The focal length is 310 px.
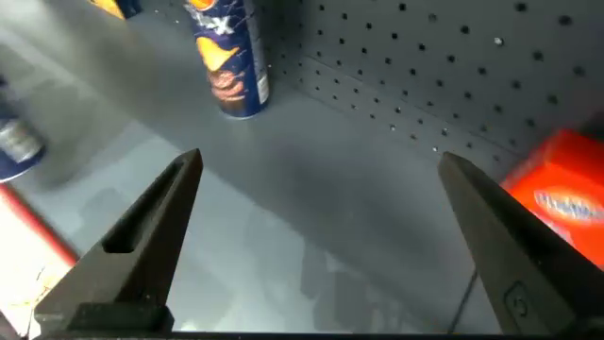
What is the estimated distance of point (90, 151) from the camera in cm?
34.9

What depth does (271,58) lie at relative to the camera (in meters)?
0.377

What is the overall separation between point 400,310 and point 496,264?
0.670 feet

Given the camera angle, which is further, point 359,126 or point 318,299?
point 359,126

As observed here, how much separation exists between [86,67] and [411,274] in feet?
1.570

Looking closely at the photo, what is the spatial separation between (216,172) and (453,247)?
0.814 ft

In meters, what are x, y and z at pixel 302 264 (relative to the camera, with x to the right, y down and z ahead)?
(0.002, 0.088, 0.285)

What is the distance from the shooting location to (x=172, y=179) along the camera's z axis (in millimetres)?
103

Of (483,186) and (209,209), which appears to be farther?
(209,209)

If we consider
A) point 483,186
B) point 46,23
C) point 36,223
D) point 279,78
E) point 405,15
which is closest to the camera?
point 483,186

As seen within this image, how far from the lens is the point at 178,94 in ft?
1.274

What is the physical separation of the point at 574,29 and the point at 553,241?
0.179 metres

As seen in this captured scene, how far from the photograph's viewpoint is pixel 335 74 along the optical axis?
1.089ft

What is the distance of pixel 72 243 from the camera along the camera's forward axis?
0.980 ft

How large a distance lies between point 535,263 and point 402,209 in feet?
0.785

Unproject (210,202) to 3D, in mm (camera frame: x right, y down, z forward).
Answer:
(-92, 34, 317)

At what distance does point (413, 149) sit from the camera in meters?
0.339

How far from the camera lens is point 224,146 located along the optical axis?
348 mm

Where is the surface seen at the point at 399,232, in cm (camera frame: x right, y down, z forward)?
(9.5, 6.1, 29.6)

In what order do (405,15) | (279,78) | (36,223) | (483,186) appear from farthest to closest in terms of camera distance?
(279,78) → (36,223) → (405,15) → (483,186)

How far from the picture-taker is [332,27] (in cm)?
29.1

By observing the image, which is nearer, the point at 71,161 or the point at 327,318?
the point at 327,318

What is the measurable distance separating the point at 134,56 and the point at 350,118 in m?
0.312
